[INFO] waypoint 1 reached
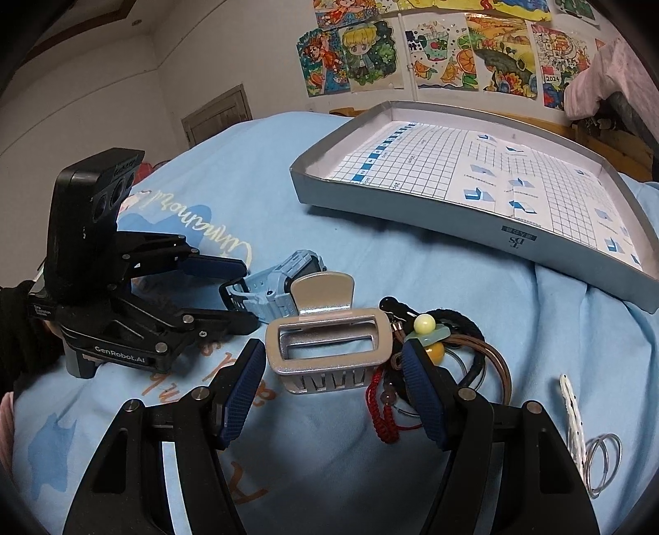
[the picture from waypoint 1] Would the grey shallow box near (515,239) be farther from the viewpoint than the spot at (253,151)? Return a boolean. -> False
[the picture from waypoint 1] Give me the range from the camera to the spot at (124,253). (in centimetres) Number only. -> 12.5
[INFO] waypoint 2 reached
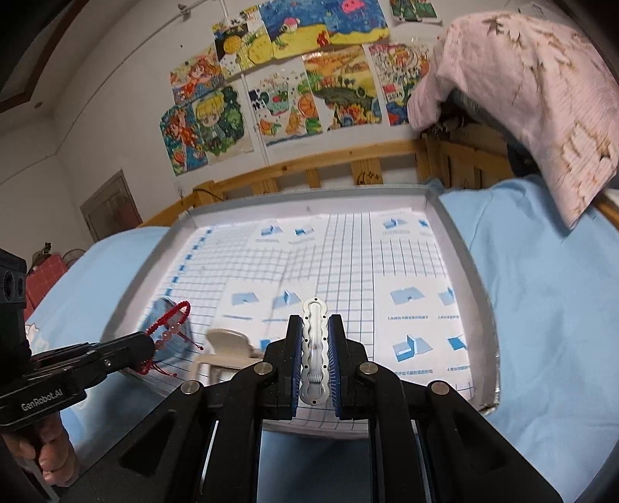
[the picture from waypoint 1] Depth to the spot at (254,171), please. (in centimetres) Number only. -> 27.7
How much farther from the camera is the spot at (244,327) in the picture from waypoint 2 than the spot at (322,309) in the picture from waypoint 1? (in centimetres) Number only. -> 6.8
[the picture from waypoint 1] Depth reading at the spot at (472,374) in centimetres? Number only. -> 9.9
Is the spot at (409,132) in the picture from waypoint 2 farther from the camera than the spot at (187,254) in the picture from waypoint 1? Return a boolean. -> True
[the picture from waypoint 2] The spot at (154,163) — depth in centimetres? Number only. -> 106.3
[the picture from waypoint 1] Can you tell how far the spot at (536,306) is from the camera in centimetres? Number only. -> 11.8
